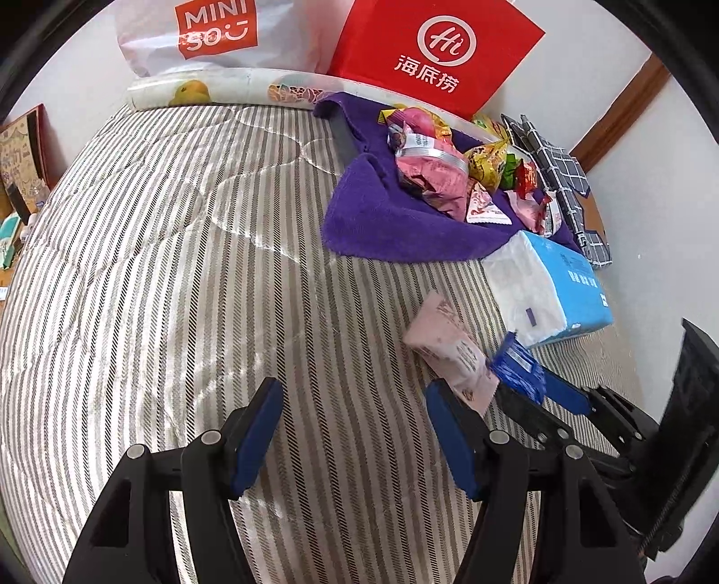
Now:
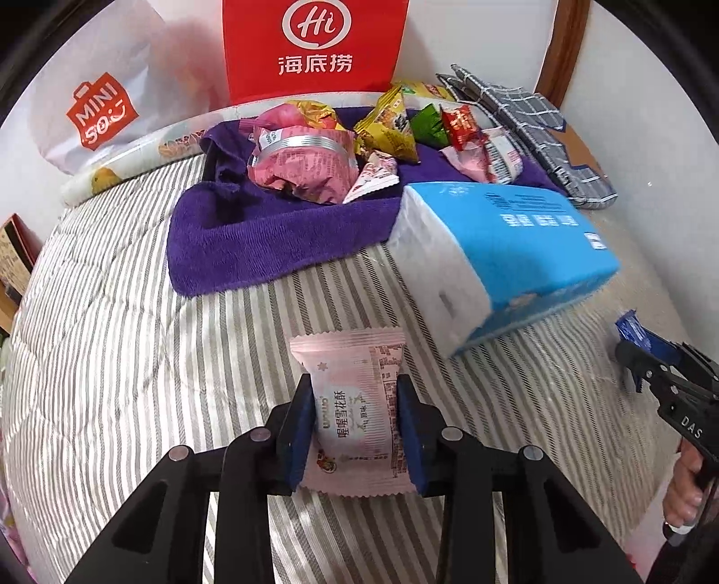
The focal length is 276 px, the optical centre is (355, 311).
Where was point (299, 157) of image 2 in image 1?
[446, 170]
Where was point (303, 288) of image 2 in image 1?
[434, 277]
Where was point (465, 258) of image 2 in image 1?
[555, 293]
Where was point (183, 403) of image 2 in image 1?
[345, 355]
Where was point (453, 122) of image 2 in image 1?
[525, 175]
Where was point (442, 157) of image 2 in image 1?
[505, 197]
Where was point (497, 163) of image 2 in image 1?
[547, 219]
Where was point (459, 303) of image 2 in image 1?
[542, 318]
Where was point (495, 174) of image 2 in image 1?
[544, 227]
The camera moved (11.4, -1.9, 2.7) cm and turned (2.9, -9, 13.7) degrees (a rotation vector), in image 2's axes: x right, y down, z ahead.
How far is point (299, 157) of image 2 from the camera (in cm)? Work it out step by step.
In image 1: (446, 170)
Lens distortion: too large to triangulate
Depth by eye ≈ 16.3 cm
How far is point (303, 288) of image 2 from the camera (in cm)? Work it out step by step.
In image 1: (434, 277)
Lens distortion: small
Corrected for the turn = (434, 277) rotated by (-2.9, 9, -13.7) degrees = (473, 266)
Disparity in x = 473 − 303 = 170 px
Pixels from centre = 473 − 355 = 118 px
Depth = (focal length × move right − pixels from centre × move ahead) / disparity = (276 × 11.4 − 118 × 2.7) / 170 = (3146.4 − 318.6) / 170 = 2827.8 / 170 = 16.6 cm
